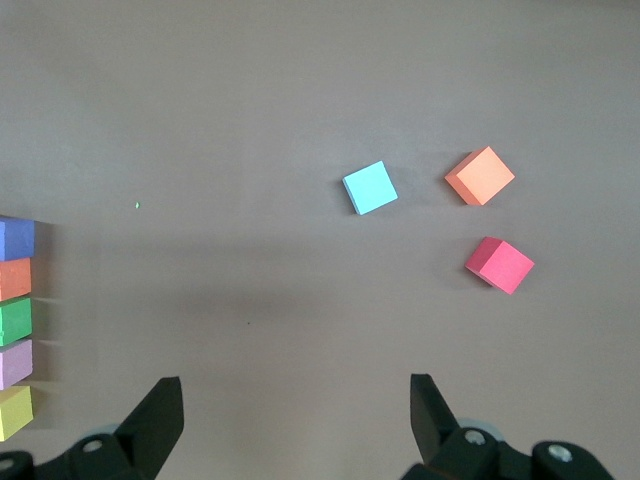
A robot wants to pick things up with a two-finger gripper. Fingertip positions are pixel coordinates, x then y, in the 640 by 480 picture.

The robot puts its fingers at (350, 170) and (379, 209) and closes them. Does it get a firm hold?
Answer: Yes

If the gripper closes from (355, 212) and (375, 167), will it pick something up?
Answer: No

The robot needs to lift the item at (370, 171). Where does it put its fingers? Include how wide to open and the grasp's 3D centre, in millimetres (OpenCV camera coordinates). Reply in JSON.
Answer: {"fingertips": [[344, 199], [392, 177]], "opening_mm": 79, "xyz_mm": [70, -80, 588]}

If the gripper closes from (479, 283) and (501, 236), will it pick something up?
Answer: Yes

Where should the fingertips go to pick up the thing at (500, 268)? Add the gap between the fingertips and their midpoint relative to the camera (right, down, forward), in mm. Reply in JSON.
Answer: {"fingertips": [[482, 287], [512, 241]], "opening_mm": 84, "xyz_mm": [273, 36, 602]}

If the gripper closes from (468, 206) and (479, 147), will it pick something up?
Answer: Yes

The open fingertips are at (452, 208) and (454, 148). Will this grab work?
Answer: No

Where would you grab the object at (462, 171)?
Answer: [[472, 206], [476, 147]]

